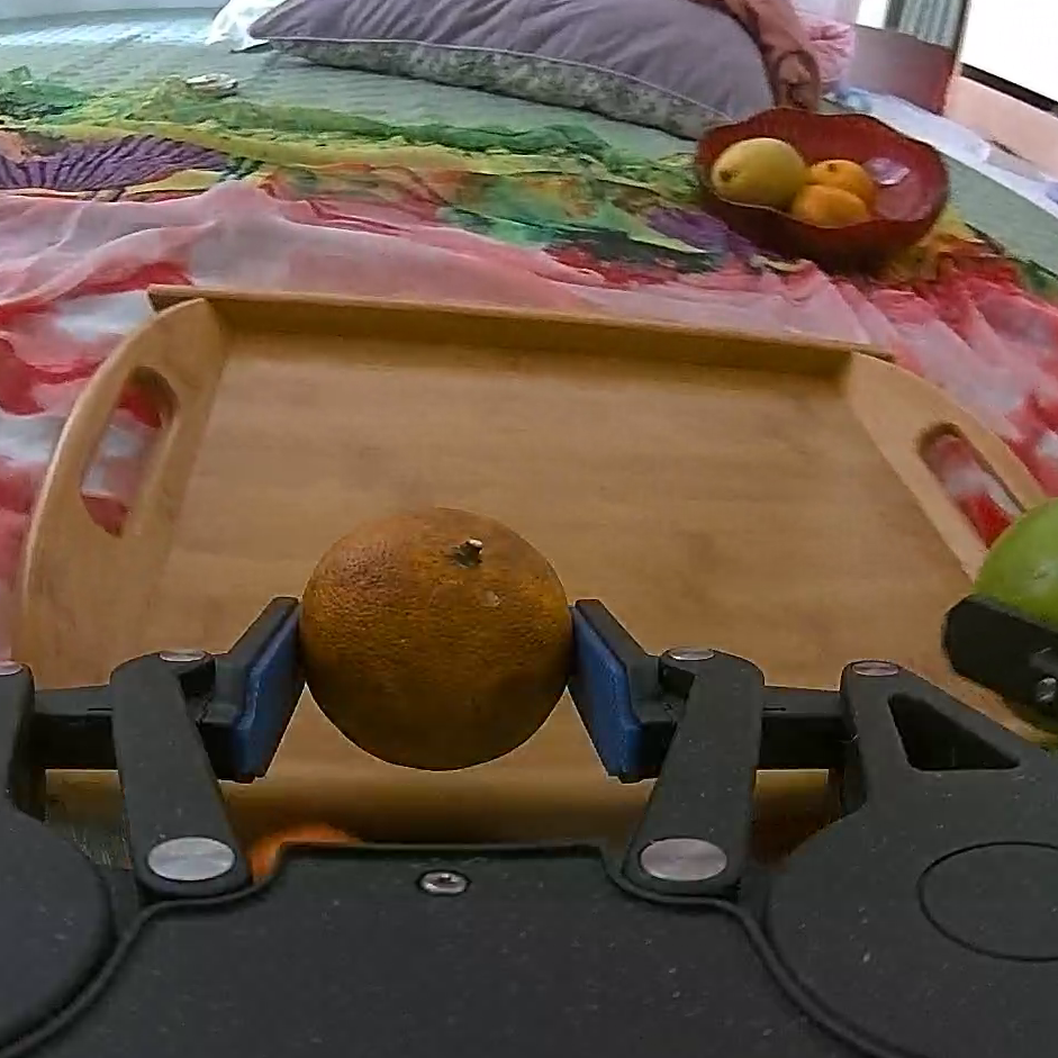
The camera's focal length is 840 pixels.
Q1. Check whether the width of the large orange near column 436, row 625 is under 90 millimeters.
A1. Yep

